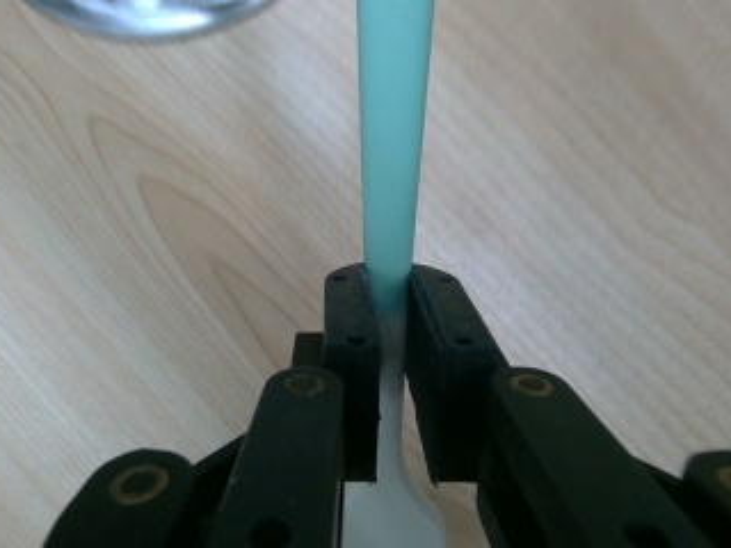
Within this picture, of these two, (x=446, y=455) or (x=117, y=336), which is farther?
(x=117, y=336)

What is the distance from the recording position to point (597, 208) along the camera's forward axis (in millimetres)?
175

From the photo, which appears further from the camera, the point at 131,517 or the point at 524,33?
the point at 524,33

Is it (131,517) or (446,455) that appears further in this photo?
(446,455)

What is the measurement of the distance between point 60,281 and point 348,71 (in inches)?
4.93

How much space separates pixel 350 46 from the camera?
175 mm

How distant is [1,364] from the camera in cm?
16.7

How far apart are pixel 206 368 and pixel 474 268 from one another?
0.10 meters

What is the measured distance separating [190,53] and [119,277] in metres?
0.08

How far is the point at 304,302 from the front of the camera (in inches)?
6.75

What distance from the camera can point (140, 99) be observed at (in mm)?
172

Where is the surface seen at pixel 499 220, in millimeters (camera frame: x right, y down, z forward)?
(46, -19, 174)

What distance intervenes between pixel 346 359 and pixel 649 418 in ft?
0.47

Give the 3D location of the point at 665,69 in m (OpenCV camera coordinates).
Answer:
(0.105, -0.072, 0.178)

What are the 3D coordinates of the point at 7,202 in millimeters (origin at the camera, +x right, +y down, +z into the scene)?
(-126, -25, 169)

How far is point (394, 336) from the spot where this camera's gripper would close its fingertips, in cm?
0.9

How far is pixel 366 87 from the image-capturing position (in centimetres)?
7.5

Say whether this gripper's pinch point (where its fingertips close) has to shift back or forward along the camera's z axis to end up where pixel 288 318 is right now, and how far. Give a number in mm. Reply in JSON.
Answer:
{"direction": "forward", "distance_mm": 58}

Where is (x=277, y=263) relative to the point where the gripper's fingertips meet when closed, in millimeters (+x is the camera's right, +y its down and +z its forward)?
(-35, -10, 59)

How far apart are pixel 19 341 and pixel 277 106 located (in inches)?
4.82

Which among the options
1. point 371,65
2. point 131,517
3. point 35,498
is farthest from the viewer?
point 35,498

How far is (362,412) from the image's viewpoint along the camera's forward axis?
0.08m

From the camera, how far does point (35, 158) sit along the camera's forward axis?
170mm

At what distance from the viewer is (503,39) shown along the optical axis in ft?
0.58

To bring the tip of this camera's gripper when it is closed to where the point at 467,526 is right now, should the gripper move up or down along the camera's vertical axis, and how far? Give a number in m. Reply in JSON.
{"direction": "down", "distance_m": 0.080}

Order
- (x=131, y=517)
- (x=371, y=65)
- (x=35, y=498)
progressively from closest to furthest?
(x=131, y=517)
(x=371, y=65)
(x=35, y=498)

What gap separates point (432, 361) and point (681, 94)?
15.9 cm
